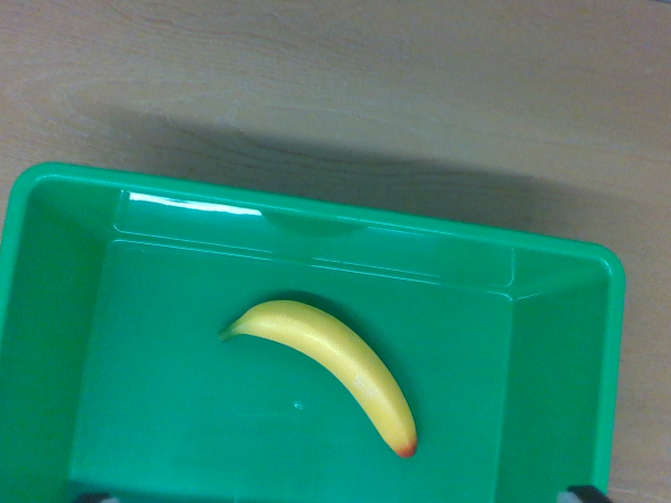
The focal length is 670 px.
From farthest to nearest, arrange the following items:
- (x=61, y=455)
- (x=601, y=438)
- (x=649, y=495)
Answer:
(x=649, y=495) → (x=61, y=455) → (x=601, y=438)

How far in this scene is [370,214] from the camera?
0.438 meters

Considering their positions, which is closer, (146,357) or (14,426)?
(14,426)

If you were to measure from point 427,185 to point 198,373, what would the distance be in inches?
9.76

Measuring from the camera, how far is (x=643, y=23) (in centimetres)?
60.5

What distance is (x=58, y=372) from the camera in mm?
494

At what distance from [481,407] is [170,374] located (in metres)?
0.257

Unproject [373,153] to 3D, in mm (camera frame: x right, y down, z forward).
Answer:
(33, -84, 578)

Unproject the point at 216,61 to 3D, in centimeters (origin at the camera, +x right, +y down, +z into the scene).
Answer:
(-10.1, -16.1, 57.5)

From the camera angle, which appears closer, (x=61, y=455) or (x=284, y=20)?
(x=61, y=455)

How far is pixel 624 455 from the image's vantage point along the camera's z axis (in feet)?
1.863

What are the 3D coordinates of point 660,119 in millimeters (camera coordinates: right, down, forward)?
(288, -117, 599)

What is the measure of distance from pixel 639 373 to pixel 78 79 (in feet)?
1.754

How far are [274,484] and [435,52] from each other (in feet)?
1.279

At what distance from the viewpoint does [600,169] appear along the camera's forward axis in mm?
590

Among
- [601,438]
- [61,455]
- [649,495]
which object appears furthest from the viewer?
[649,495]

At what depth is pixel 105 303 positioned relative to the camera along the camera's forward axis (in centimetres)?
54.3

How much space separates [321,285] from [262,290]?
0.049 metres

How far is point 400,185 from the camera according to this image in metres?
0.578

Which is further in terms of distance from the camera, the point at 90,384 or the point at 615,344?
the point at 90,384

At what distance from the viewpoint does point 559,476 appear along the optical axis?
0.464 meters

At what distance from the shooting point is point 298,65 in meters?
0.580

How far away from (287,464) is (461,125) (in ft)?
1.054
